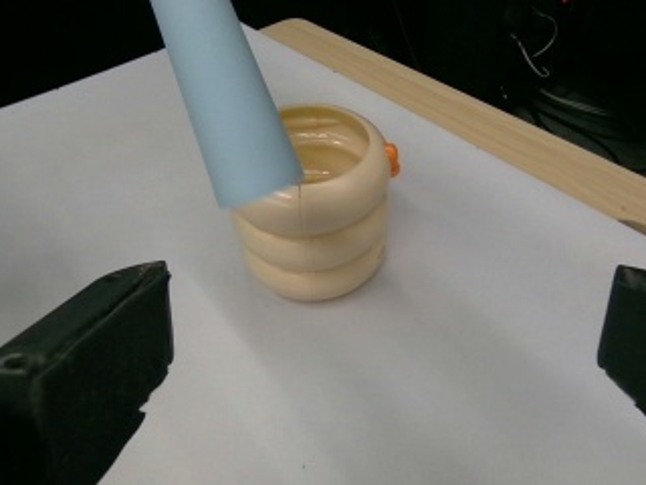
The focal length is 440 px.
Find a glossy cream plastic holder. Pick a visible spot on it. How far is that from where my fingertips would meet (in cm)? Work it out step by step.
Where the fingertips would meet: at (375, 268), depth ~ 11.2 cm
Glossy cream plastic holder: at (313, 229), depth ~ 24.4 cm
Ahead = object depth - fingertip depth = 24.4 - 11.2 = 13.2 cm
Right of the fingertips ~ -2.4 cm
Down from the fingertips ~ -1.4 cm
Distance = sqrt(ahead**2 + right**2 + down**2) = sqrt(13.2**2 + (-2.4)**2 + (-1.4)**2) = 13.5 cm
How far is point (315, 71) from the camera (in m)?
0.509
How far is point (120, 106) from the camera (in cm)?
48.0
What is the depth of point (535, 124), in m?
1.580
